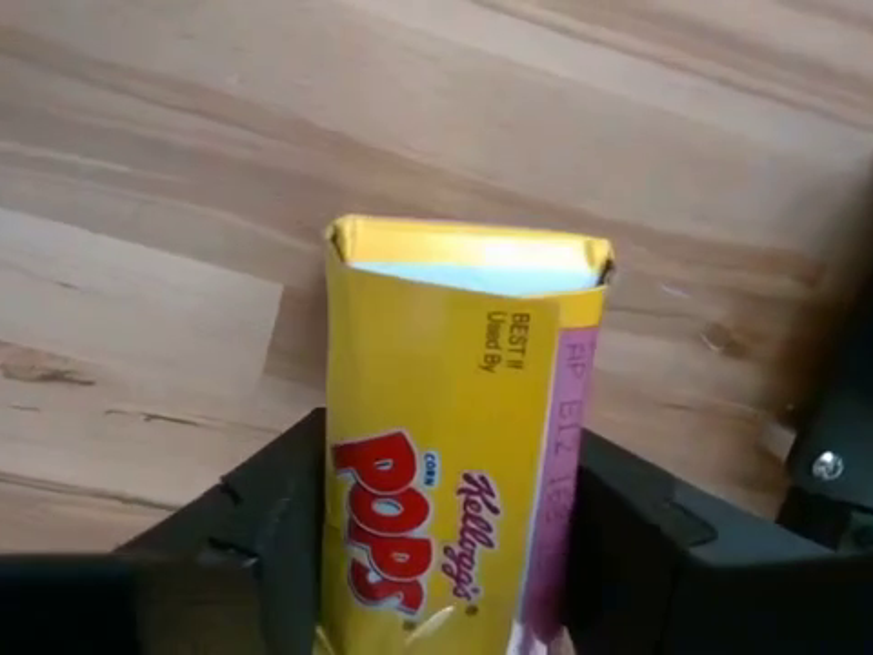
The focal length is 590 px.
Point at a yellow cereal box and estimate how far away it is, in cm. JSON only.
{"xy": [464, 301], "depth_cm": 7.1}
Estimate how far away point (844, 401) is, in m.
0.188
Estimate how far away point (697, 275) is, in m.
0.201
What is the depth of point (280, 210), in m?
0.192
